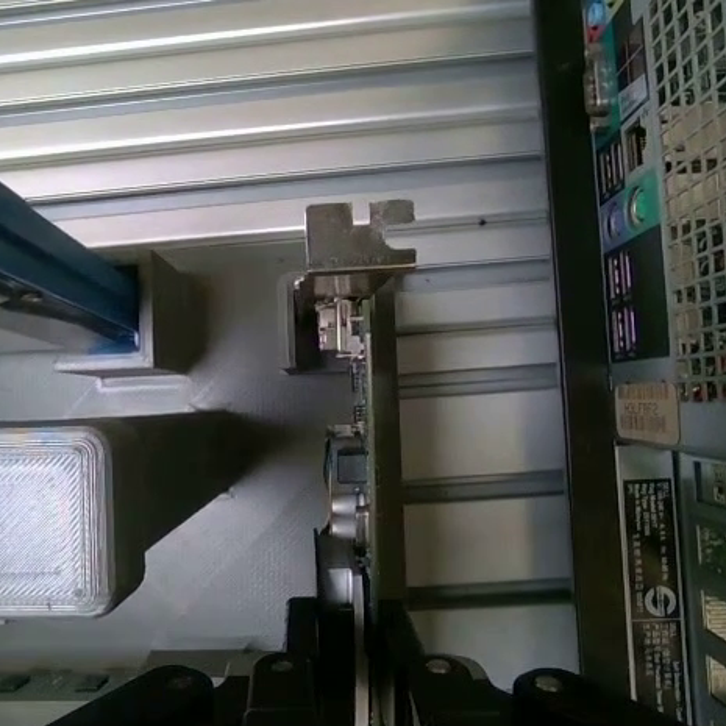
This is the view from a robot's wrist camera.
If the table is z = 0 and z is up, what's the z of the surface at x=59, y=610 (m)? roughly 0.143 m
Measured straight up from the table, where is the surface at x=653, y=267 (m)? roughly 0.051 m
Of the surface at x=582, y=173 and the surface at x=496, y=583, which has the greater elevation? the surface at x=582, y=173
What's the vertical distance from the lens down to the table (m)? roughly 0.231 m
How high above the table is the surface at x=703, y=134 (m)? roughly 0.080 m
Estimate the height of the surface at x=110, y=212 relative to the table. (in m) roughly 0.000 m
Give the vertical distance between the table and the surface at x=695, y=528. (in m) roughly 0.025 m
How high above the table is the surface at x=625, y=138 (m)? roughly 0.044 m
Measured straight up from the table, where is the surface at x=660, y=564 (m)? roughly 0.018 m
